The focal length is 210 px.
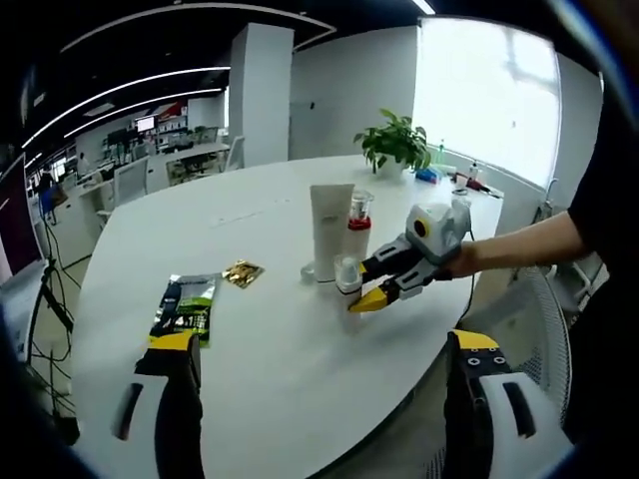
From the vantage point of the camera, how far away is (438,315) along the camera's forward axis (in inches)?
12.34

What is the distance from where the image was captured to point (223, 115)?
15.418ft

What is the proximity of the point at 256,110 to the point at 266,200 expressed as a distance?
97.24 inches

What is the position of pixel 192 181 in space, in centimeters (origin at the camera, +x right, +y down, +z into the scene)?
(-68.6, -30.6, 92.3)

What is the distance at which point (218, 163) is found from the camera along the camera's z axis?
2874 mm

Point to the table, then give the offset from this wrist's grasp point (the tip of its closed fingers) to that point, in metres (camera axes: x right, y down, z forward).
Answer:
(290, 369), offset (-0.041, 0.119, 0.111)

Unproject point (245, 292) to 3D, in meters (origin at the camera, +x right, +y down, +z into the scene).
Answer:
(-0.138, 0.094, 0.346)

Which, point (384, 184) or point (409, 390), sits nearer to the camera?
point (409, 390)

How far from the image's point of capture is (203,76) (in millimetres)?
3629

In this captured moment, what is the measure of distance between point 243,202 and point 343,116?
276.7 centimetres

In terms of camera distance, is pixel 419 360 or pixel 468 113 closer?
pixel 419 360

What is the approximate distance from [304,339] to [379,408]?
145mm

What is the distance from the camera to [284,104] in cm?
261.5

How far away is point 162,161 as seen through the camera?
1.745 metres

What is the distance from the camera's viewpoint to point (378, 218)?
62.3 centimetres

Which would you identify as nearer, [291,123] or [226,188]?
[226,188]

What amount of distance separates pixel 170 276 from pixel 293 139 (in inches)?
155.16

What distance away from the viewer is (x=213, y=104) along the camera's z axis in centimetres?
434.2
